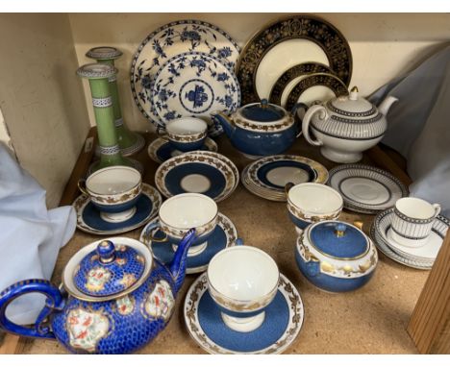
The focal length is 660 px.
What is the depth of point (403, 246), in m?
1.05
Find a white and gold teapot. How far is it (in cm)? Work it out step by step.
Location: (346, 126)
Edge pixels: (305, 137), (396, 100)
Apparent size = sqrt((396 - 305)**2 + (137 - 100)**2) = 98 px
Actual size ~ 18.2 cm
Depth = focal length * actual size / apparent size = 660 * 18.2 / 98 = 122.6 cm
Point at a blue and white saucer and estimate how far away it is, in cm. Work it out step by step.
Location: (238, 341)
Edge pixels: (185, 320), (302, 323)
Apparent size = sqrt((302 - 185)**2 + (323 - 320)**2) = 117 px
Actual size ~ 17.0 cm
Depth = focal length * actual size / apparent size = 660 * 17.0 / 117 = 95.9 cm
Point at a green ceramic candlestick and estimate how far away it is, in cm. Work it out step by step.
Location: (121, 129)
Edge pixels: (102, 46), (132, 154)
Apparent size = sqrt((132 - 102)**2 + (154 - 46)**2) = 112 px
Actual size ~ 22.2 cm
Depth = focal length * actual size / apparent size = 660 * 22.2 / 112 = 130.8 cm
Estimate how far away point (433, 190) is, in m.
1.10
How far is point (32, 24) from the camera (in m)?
1.07
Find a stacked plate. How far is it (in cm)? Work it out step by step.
Location: (186, 73)
Edge pixels: (132, 89), (237, 56)
Apparent size = sqrt((237 - 132)**2 + (89 - 56)**2) = 110 px
Actual size ~ 21.5 cm
Depth = focal length * actual size / apparent size = 660 * 21.5 / 110 = 129.0 cm
